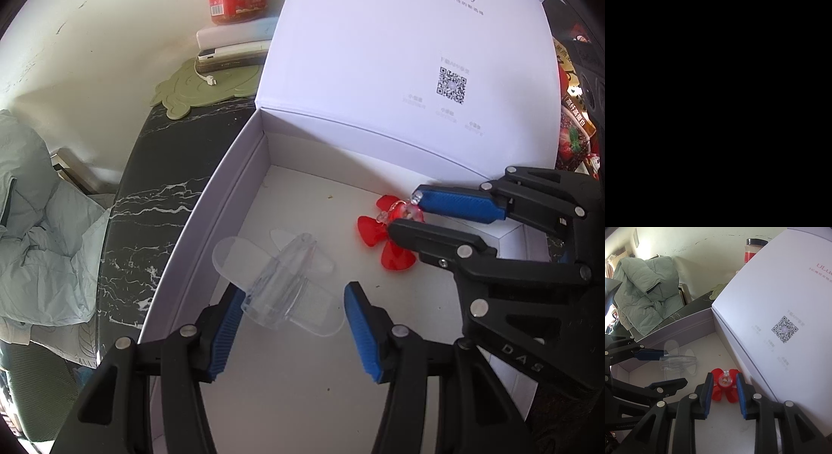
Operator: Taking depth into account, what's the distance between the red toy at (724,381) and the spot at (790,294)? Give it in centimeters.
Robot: About 11.5 cm.
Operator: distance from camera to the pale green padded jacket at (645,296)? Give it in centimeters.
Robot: About 52.2 cm.
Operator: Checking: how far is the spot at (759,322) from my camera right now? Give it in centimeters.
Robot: About 10.0 cm.
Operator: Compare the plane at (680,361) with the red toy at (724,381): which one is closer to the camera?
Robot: The red toy.
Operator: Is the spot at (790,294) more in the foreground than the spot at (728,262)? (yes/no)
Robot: Yes.
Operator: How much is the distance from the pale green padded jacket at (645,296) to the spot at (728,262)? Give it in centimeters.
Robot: About 53.1 cm.
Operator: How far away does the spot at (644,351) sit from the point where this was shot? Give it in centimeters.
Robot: About 12.7 cm.
